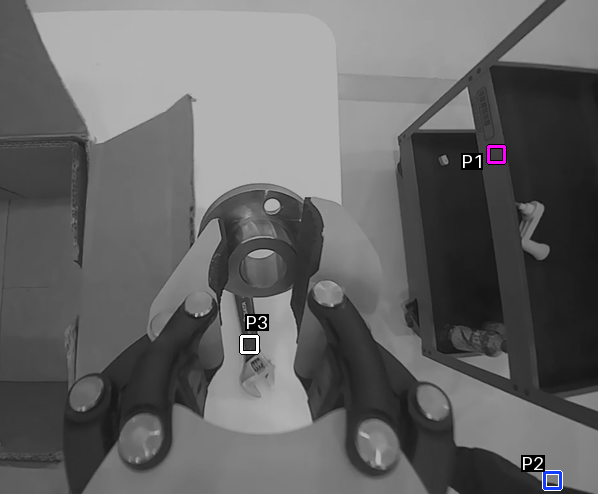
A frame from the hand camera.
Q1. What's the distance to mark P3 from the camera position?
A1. 37.2 cm

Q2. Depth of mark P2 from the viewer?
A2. 109.2 cm

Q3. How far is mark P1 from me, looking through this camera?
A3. 63.1 cm

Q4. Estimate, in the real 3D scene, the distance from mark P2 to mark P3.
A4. 135.7 cm

